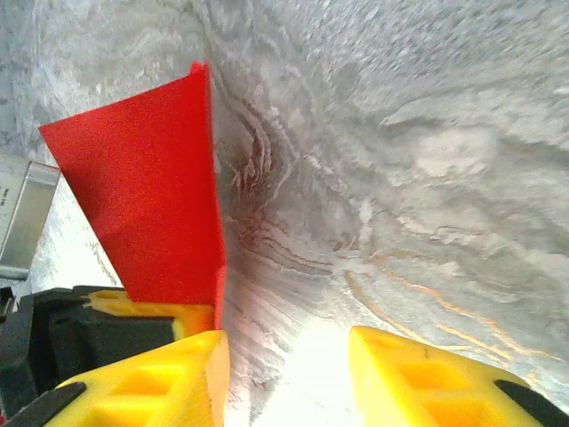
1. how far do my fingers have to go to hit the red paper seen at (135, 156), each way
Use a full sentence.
The end effector reaches the red paper with its fingertips after moving 64 millimetres to the left, 32 millimetres up and 72 millimetres forward.
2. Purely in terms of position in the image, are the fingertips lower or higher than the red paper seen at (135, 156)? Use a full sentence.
In the image, the fingertips appear lower than the red paper seen at (135, 156).
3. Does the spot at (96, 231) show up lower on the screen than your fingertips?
No.
